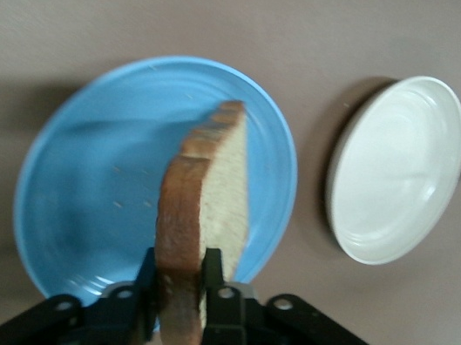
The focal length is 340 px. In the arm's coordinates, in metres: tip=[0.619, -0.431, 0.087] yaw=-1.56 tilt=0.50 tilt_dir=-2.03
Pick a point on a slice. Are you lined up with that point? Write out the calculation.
Slice: at (203, 207)
Where the gripper would land: (137, 196)
Offset right in the picture: about 0.001 m
Offset up in the picture: about 0.043 m (as if seen from straight overhead; perspective puts the point's pixel below the landing spot)
Picture right, in the arm's axes = (cos(yaw), sin(yaw)) = (cos(-1.56), sin(-1.56)) = (0.011, -1.000)
Picture up, in the arm's axes = (-sin(yaw), cos(yaw)) = (1.000, 0.011)
Move = offset right * picture right + offset up * picture up = 0.001 * (0.011, -1.000) + 0.043 * (1.000, 0.011) = (0.043, -0.001) m
New position = tip + move = (0.619, -0.431) + (0.043, -0.001) = (0.662, -0.432) m
Distance to move = sqrt(0.043^2 + (-0.001)^2) = 0.043 m
Lined up (within 0.02 m)? 0.043 >= 0.02, so no
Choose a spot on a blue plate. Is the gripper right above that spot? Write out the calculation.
Blue plate: at (96, 162)
Where the gripper would land: (137, 196)
Offset right in the picture: about -0.025 m
Offset up in the picture: about 0.031 m
Picture right, in the arm's axes = (cos(yaw), sin(yaw)) = (cos(-1.56), sin(-1.56)) = (0.011, -1.000)
Picture up, in the arm's axes = (-sin(yaw), cos(yaw)) = (1.000, 0.011)
Move = offset right * picture right + offset up * picture up = -0.025 * (0.011, -1.000) + 0.031 * (1.000, 0.011) = (0.031, 0.025) m
New position = tip + move = (0.619, -0.431) + (0.031, 0.025) = (0.650, -0.406) m
Distance to move = sqrt(0.031^2 + 0.025^2) = 0.040 m
Lined up (within 0.02 m)? 0.040 >= 0.02, so no
